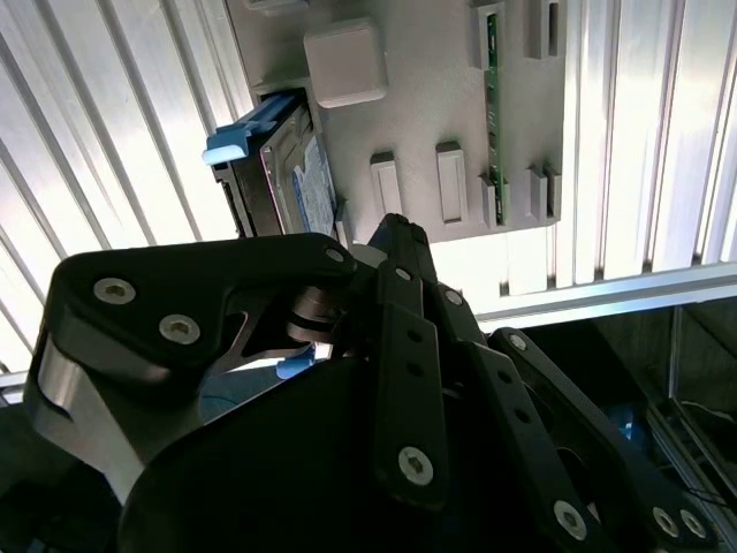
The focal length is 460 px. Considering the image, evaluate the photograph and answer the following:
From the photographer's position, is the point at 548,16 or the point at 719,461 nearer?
the point at 548,16

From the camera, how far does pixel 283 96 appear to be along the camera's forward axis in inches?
10.38

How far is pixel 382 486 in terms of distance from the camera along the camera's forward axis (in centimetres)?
6.1

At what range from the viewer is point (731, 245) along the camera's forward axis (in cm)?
36.6

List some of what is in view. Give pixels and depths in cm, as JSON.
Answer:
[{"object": "disk", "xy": [294, 174], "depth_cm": 21.9}, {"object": "green board", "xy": [496, 105], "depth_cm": 28.8}]

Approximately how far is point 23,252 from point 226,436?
1.333 ft

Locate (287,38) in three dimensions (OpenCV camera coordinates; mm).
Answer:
(-51, -151, 290)

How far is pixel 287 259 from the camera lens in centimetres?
10.3

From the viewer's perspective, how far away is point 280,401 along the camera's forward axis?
0.251 feet

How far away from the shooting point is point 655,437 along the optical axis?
114.1cm

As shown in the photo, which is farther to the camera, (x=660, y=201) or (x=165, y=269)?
(x=660, y=201)

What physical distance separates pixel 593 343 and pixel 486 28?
1179mm

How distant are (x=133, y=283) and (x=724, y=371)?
5.909 feet

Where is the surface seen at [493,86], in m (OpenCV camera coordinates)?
(0.080, -0.118, 0.287)

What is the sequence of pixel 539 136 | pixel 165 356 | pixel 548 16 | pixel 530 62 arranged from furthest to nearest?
pixel 539 136 → pixel 530 62 → pixel 548 16 → pixel 165 356

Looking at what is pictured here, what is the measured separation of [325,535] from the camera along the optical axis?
0.198 ft

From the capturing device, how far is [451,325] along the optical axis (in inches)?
4.36

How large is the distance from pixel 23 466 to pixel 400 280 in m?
2.13
